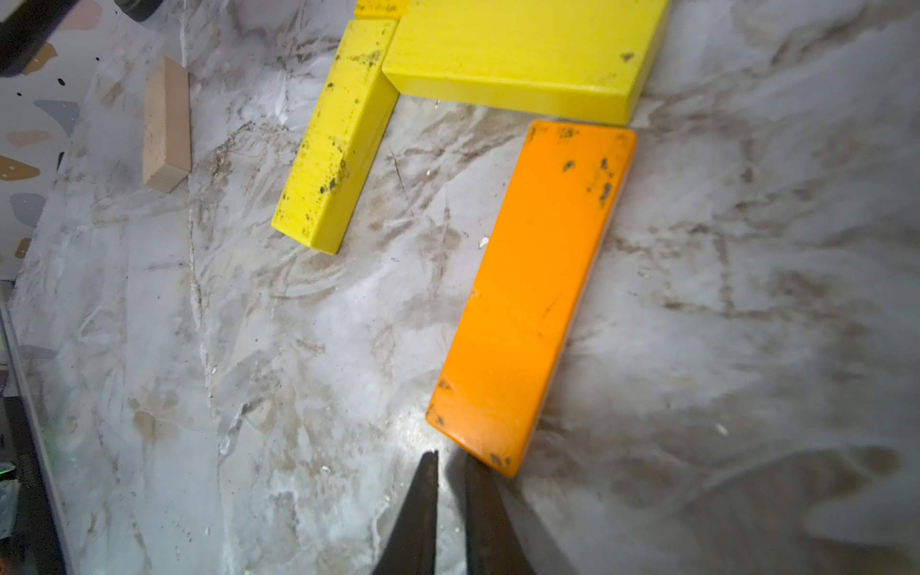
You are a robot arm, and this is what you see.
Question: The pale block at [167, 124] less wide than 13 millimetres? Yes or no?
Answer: No

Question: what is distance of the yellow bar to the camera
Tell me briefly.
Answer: Approximately 96 millimetres.

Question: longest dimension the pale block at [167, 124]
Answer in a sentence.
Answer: I'd say 94 millimetres.

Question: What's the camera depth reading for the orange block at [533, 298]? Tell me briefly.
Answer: 84 millimetres, roughly.

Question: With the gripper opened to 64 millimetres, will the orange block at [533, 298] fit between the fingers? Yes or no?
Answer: Yes

